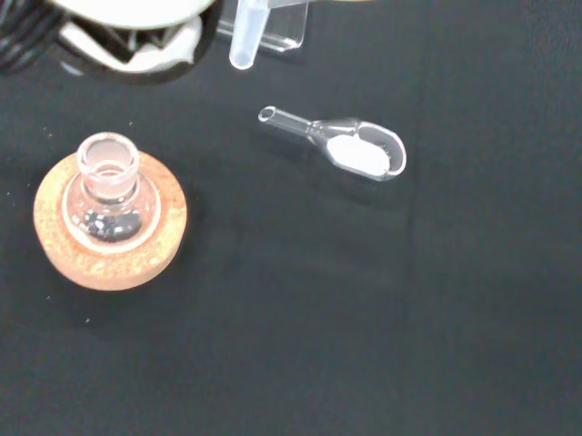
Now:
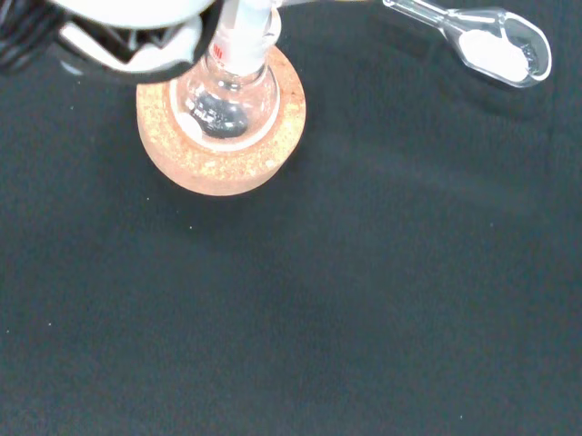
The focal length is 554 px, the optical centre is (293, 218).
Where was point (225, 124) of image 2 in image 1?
[114, 230]
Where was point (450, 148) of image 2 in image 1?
[323, 235]
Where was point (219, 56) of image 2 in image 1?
[93, 181]
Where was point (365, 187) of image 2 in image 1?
[248, 274]
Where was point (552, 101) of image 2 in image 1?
[412, 190]
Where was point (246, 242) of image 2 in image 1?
[138, 330]
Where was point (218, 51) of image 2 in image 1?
[91, 178]
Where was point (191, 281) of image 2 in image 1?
[86, 370]
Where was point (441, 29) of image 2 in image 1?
[310, 137]
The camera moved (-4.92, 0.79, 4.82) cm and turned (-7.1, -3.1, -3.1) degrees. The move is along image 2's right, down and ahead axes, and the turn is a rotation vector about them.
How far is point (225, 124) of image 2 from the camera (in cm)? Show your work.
Match in image 1: (114, 230)
Lens distortion: small
Without the rotation = (114, 230) rotated by (7.1, 3.1, 3.1) degrees = (147, 153)
Shift in x = 147 - 225 = -78 px
Pixels from centre = 147 - 293 = -146 px
Depth = (focal length * move right - pixels from centre * move ahead) / shift = (554 * (-4.92) - (-146) * 4.82) / (-78) = (-2725.68 - (-703.72)) / (-78) = -2021.96 / (-78) = 25.9 cm
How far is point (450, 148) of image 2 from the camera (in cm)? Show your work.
Match in image 1: (323, 235)
Lens distortion: small
Without the rotation = (323, 235) rotated by (7.1, 3.1, 3.1) degrees = (354, 169)
Shift in x = 354 - 450 = -96 px
Pixels from centre = 354 - 293 = 61 px
Depth = (focal length * move right - pixels from centre * move ahead) / shift = (554 * (-4.92) - 61 * 4.82) / (-96) = (-2725.68 - 294.02) / (-96) = -3019.7 / (-96) = 31.5 cm
